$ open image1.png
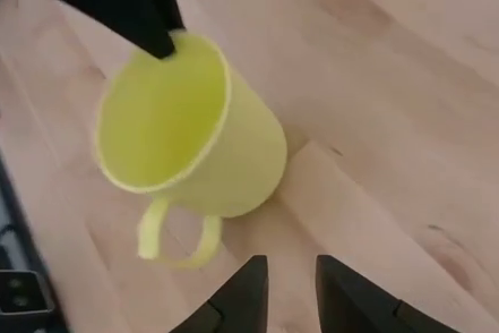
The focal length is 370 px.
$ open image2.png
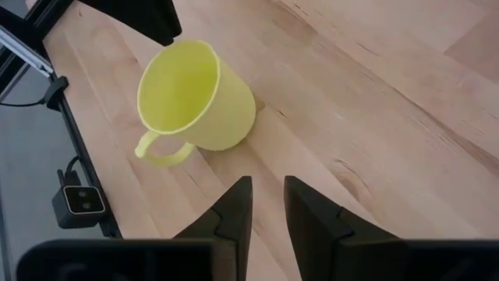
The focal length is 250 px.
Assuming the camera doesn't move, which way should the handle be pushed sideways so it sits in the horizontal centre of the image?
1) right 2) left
1) right
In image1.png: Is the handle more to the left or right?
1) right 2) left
2) left
